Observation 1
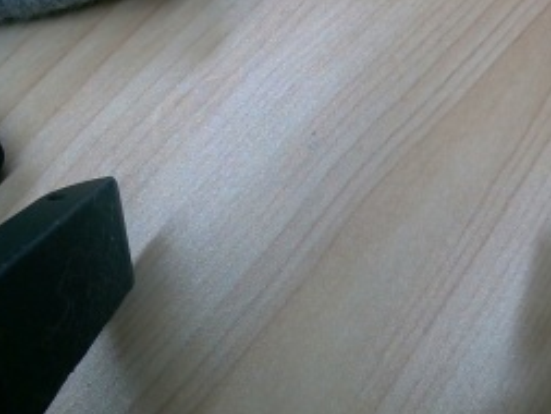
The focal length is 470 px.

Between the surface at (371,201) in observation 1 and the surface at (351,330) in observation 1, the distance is 0.027 meters.
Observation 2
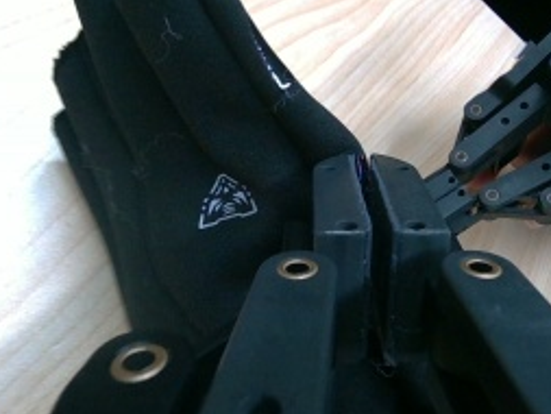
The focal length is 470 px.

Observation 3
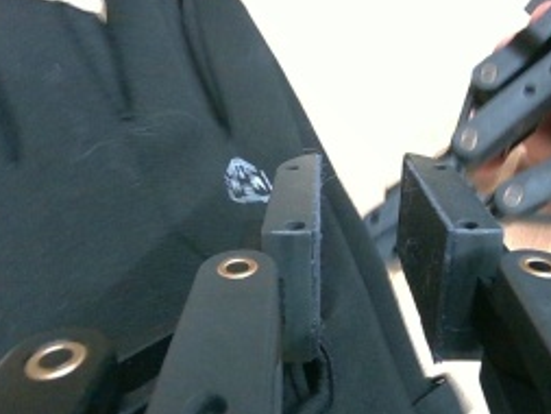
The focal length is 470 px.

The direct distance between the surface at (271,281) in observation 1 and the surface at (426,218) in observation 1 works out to 0.035 meters.
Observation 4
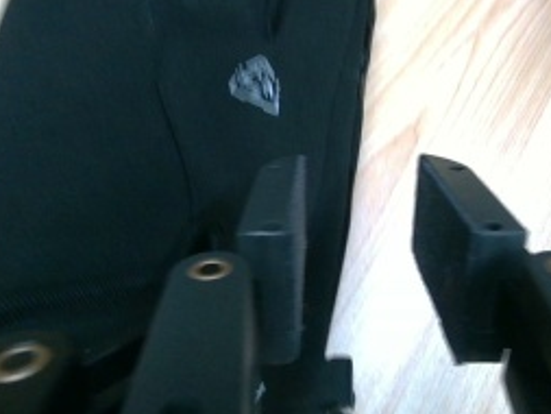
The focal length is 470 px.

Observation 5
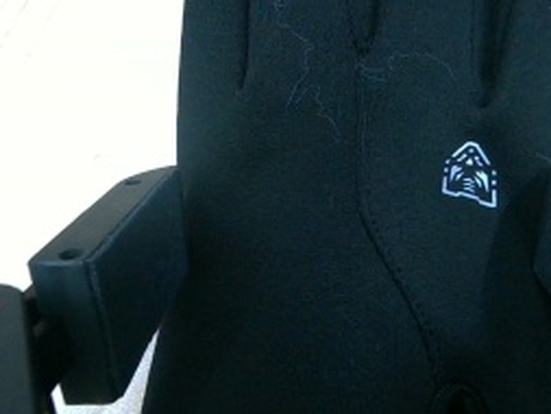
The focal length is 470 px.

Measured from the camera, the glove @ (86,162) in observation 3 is 0.131 meters away.
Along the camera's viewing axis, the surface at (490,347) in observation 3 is 0.076 meters out.
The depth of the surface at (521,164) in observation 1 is 0.099 meters.
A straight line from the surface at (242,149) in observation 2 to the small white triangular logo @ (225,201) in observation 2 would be 0.015 meters long.
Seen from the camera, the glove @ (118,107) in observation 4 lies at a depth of 0.145 meters.
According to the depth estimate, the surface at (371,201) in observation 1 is 0.099 meters from the camera.
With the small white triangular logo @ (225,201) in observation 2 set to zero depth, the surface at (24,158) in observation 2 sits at 0.039 meters.
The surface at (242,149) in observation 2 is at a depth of 0.121 meters.
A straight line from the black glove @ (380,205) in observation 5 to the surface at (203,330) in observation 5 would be 0.044 meters long.
